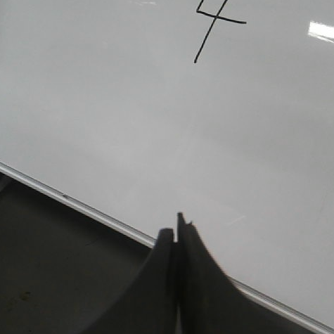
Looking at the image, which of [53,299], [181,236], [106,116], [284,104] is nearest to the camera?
[181,236]

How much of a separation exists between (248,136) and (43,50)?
31.5 centimetres

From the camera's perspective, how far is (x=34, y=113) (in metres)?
0.54

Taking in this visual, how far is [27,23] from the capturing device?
0.50 m

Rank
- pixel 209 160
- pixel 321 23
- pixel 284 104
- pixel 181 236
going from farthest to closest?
pixel 209 160 → pixel 284 104 → pixel 321 23 → pixel 181 236

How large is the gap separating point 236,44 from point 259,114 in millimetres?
83

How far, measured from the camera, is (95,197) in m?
0.54

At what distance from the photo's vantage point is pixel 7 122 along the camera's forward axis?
569 mm

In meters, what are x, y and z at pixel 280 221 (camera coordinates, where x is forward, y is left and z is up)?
(0.425, -0.139, -0.066)

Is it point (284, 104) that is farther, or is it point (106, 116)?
point (106, 116)

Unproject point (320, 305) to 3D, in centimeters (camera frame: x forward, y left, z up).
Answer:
(43.6, -19.2, -17.2)

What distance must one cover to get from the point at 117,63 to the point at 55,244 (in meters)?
0.95

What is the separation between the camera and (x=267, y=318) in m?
0.07

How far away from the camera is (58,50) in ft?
1.61

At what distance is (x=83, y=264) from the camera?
1.21 m

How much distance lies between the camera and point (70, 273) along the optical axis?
1192mm

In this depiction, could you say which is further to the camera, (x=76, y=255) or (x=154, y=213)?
(x=76, y=255)

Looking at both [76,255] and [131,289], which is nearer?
[131,289]

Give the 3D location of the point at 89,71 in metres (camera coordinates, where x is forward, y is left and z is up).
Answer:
(0.477, 0.106, 0.132)

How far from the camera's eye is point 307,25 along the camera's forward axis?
1.161ft

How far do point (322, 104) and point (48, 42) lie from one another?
371 mm

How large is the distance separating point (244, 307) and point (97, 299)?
1168mm

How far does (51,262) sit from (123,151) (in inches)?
34.21
